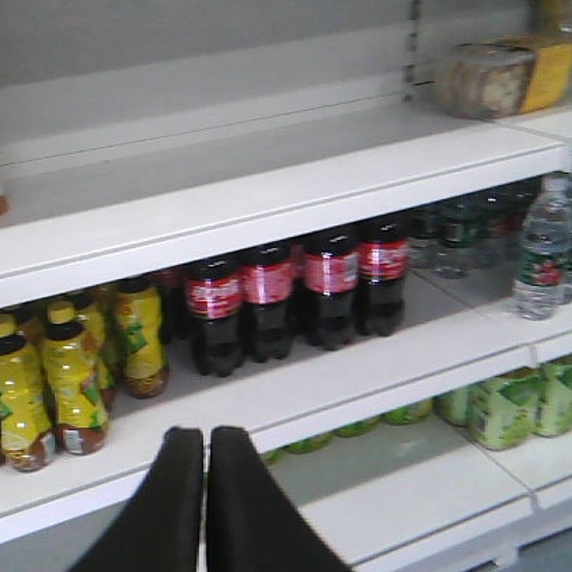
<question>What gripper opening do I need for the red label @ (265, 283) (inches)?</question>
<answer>Roughly 2.7 in.</answer>
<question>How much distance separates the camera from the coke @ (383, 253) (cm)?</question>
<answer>Roughly 99.9 cm.</answer>
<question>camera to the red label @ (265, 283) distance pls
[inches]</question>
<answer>Roughly 38.2 in.</answer>
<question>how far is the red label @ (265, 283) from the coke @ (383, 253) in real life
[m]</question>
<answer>Roughly 0.180 m.</answer>
